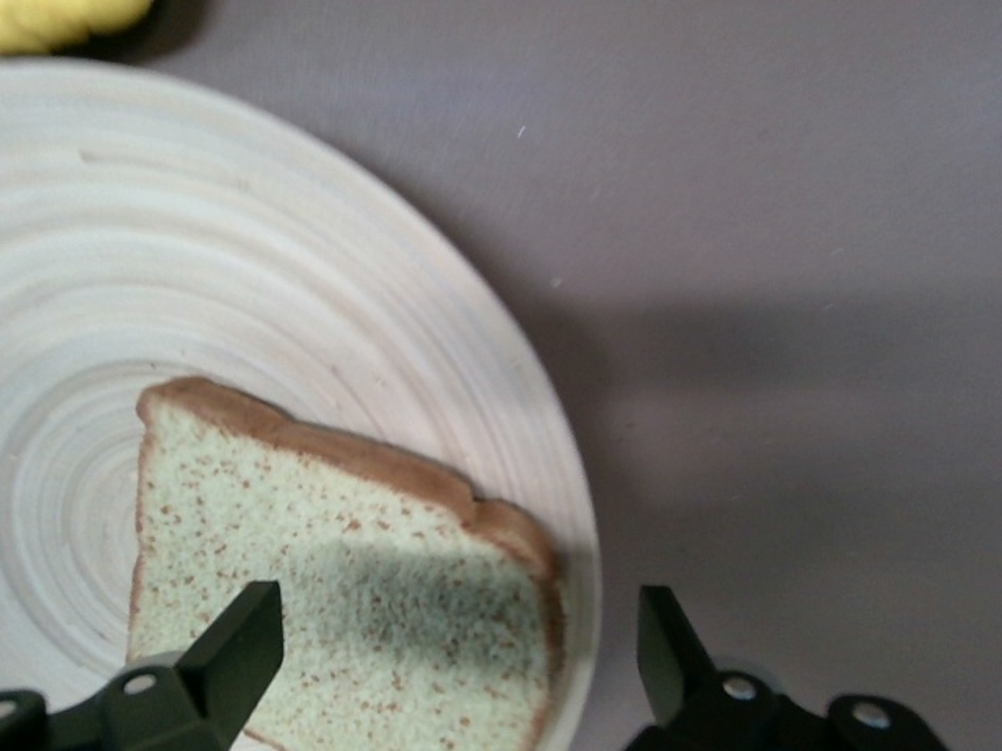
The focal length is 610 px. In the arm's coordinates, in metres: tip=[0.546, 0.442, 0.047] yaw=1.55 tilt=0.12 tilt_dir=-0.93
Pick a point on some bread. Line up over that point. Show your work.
Bread: pixel (423, 587)
Where the gripper would land: (468, 588)
Error right in the picture ≈ -0.014 m
Error up in the picture ≈ -0.002 m
Picture right, in the arm's axes = (cos(yaw), sin(yaw)) = (cos(1.55), sin(1.55)) = (0.021, 1.000)
Picture up, in the arm's axes = (-sin(yaw), cos(yaw)) = (-1.000, 0.021)
Move = error right · picture right + error up · picture up = -0.014 · (0.021, 1.000) + (-0.002) · (-1.000, 0.021) = (0.002, -0.014) m
Goal = tip + move = (0.546, 0.442) + (0.002, -0.014) = (0.548, 0.428) m
Distance to move = √(0.002² + (-0.014)²) = 0.014 m
Lined up to begin with (within 0.02 m)? 0.014 < 0.02, so yes
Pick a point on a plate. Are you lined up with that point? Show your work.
Plate: pixel (185, 235)
Where the gripper would land: (468, 588)
Error right in the picture ≈ -0.084 m
Error up in the picture ≈ 0.098 m
Picture right, in the arm's axes = (cos(yaw), sin(yaw)) = (cos(1.55), sin(1.55)) = (0.021, 1.000)
Picture up, in the arm's axes = (-sin(yaw), cos(yaw)) = (-1.000, 0.021)
Move = error right · picture right + error up · picture up = -0.084 · (0.021, 1.000) + 0.098 · (-1.000, 0.021) = (-0.100, -0.082) m
Goal = tip + move = (0.546, 0.442) + (-0.100, -0.082) = (0.446, 0.360) m
Distance to move = √((-0.100)² + (-0.082)²) = 0.129 m
Lined up (within 0.02 m)? 0.129 ≥ 0.02, so no
